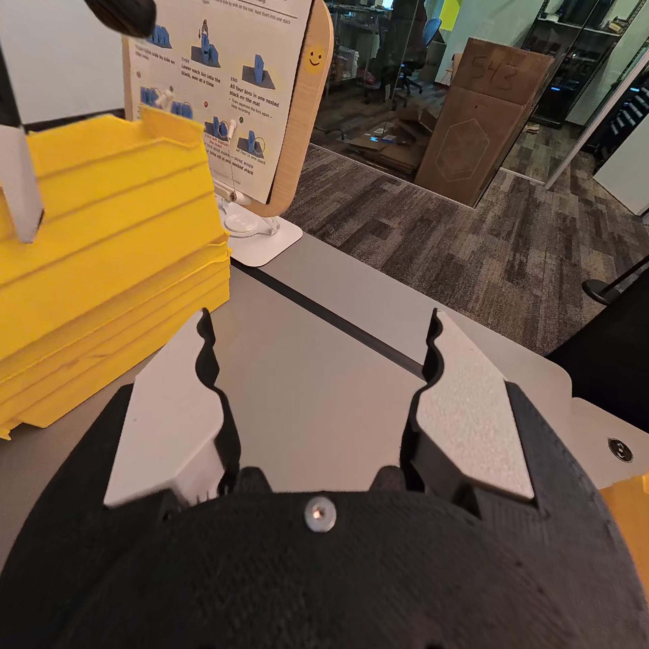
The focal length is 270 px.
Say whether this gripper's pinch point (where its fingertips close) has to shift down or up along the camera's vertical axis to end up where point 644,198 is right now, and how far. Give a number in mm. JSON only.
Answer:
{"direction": "up", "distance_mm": 1263}

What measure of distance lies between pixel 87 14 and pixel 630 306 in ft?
12.108

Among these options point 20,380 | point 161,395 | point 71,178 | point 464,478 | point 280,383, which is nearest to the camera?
point 464,478

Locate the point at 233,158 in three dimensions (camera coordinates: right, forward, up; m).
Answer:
(-0.127, 0.379, 0.232)

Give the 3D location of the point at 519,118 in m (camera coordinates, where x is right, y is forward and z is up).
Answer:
(1.346, 1.878, 1.423)

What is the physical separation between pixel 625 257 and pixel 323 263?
300.2 centimetres

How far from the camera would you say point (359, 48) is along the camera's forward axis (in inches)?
157.50

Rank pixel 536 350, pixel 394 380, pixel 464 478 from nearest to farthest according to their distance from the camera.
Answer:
pixel 464 478
pixel 394 380
pixel 536 350

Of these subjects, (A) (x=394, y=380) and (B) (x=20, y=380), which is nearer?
(B) (x=20, y=380)

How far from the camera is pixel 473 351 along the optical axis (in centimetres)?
9.6

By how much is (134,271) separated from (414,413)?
27.1 cm

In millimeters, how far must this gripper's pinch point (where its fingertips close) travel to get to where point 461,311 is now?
1612

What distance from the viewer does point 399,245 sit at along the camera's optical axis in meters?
1.883

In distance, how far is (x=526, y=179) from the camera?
3.037 m

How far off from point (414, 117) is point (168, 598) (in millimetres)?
3513

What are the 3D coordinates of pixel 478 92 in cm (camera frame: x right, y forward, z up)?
(108.3, 191.1, 162.6)

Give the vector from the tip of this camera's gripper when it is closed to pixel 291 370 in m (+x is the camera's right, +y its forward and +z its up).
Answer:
(-0.045, 0.235, -0.079)

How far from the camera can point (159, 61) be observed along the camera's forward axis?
378mm

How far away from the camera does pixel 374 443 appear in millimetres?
344

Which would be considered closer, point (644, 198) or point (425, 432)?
point (425, 432)

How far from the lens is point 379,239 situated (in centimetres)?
189.3

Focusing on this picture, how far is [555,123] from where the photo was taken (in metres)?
4.481

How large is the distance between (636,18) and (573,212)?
3893mm

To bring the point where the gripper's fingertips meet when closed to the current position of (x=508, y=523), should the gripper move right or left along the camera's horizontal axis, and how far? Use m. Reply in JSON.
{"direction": "right", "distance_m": 0.037}

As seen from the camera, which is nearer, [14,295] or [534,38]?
[14,295]

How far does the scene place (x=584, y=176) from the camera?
335.7cm

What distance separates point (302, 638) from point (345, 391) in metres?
0.349
